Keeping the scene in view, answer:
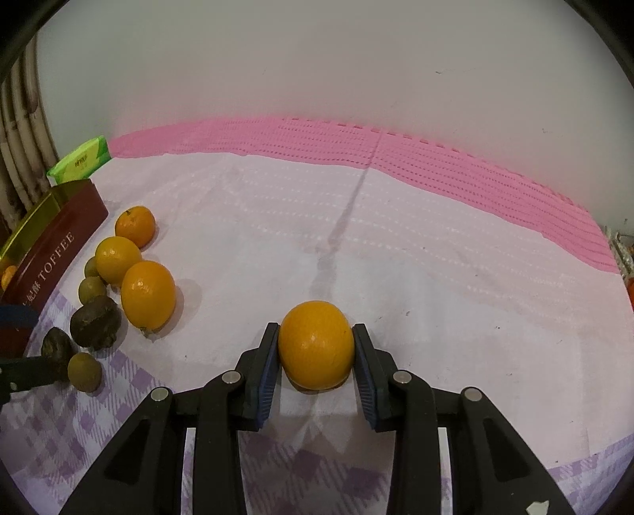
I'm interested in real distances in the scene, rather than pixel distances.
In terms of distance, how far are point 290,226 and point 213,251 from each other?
6.0 centimetres

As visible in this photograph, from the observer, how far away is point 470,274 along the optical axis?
153mm

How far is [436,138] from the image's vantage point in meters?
0.302

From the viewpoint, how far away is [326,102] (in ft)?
1.032

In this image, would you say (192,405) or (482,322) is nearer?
(192,405)

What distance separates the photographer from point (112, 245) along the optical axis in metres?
0.126

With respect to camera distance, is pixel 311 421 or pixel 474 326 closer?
pixel 311 421

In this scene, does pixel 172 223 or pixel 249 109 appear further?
pixel 249 109

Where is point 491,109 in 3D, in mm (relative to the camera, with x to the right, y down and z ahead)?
(263, -236, 232)

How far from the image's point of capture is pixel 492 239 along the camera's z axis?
18.0 cm

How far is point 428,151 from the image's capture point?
28.3cm

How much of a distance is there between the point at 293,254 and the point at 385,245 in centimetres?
6.4

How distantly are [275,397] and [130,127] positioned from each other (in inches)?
27.51

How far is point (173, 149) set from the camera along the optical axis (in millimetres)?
303

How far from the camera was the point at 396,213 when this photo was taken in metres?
0.190

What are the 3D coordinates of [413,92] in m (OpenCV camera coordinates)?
(0.143, -0.255, 0.264)

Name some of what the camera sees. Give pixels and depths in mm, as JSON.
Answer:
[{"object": "orange citrus fruit", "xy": [316, 345], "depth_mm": 94}, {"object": "pink mat", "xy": [357, 142], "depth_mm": 287}]

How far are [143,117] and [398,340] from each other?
2.173ft
